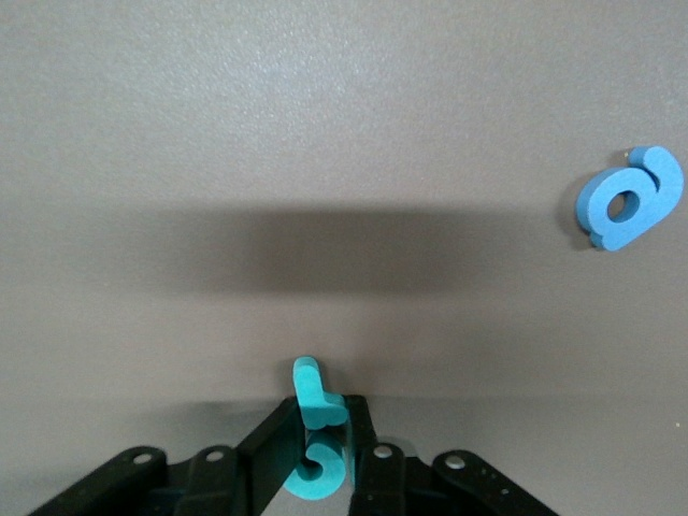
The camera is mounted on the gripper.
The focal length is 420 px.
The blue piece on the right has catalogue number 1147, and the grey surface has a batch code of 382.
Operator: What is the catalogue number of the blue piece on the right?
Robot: 1147
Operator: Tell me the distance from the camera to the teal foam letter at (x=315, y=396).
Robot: Approx. 142 millimetres
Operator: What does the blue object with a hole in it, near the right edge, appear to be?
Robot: It appears to be a chunky character shaped like a lowercase letter a.
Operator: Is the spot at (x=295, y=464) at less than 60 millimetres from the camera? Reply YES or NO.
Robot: NO
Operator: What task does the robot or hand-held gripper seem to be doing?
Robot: It seems to be picking up or placing a character-shaped piece on a plain grey surface.
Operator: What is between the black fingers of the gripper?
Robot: A curvy teal piece that looks like a foam letter or number is between the fingers.
